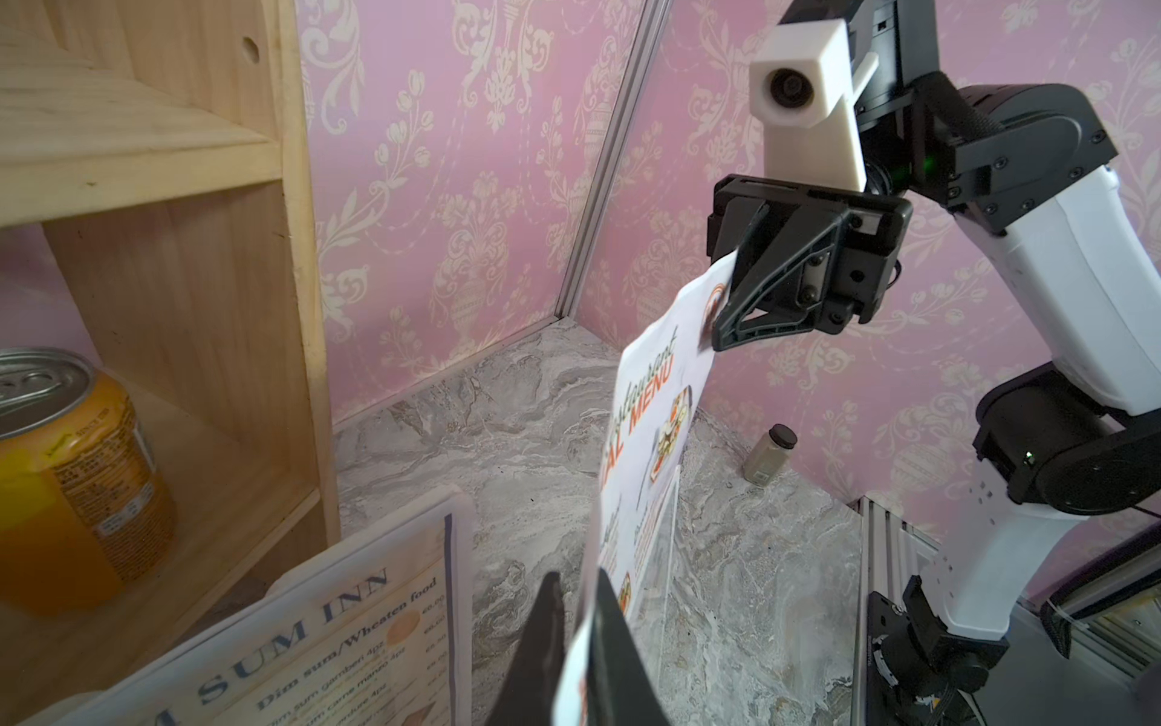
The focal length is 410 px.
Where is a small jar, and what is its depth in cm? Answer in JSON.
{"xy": [768, 457], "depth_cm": 69.7}
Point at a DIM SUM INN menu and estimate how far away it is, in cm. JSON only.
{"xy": [348, 648], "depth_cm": 19.7}
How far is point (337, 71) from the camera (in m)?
0.38
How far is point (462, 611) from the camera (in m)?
0.26
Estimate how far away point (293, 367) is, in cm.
23.2
